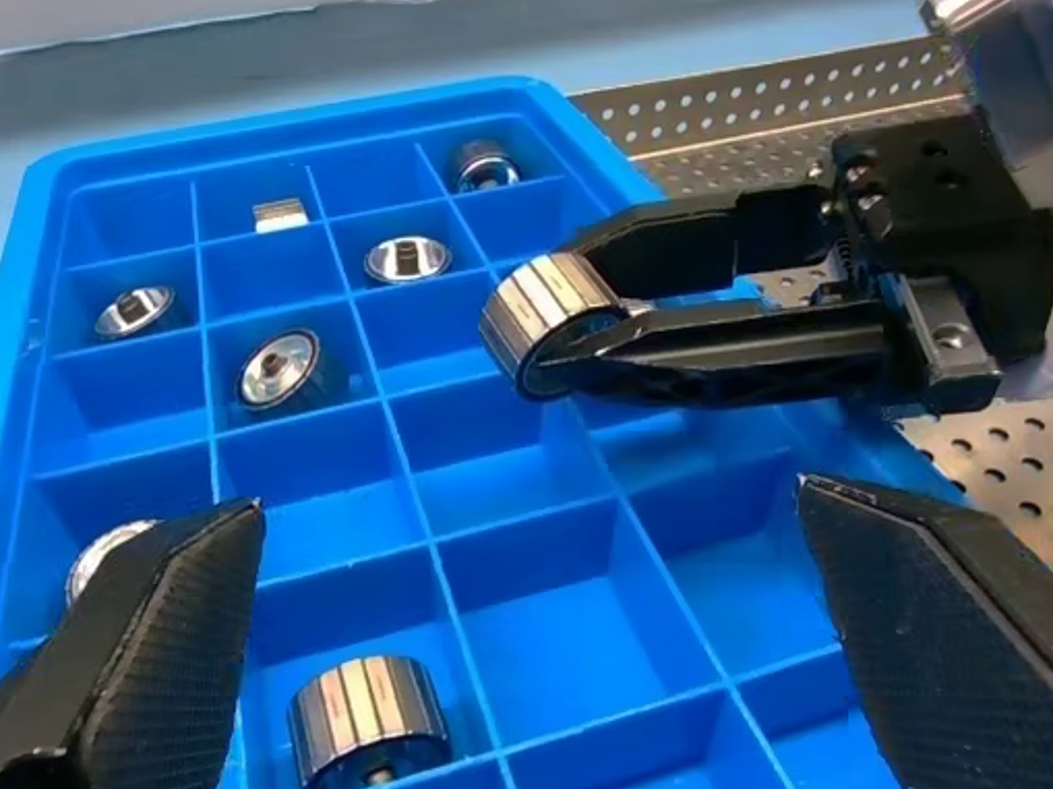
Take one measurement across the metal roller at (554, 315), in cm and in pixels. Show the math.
Physical span ≈ 3.1 cm
Opposite edges: (503, 367), (597, 273)
Span in the image = sqrt((597 - 503)^2 + (367 - 273)^2) = 133 px
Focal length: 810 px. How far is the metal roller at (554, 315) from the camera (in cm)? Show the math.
Distance = focal length * physical span / span in the image = 810 * 3.1 / 133 = 18.9 cm
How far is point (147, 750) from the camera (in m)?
0.068
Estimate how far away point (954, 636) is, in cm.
7.0
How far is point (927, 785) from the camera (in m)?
0.077
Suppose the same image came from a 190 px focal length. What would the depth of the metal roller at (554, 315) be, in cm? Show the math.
Distance = focal length * physical span / span in the image = 190 * 3.1 / 133 = 4.4 cm
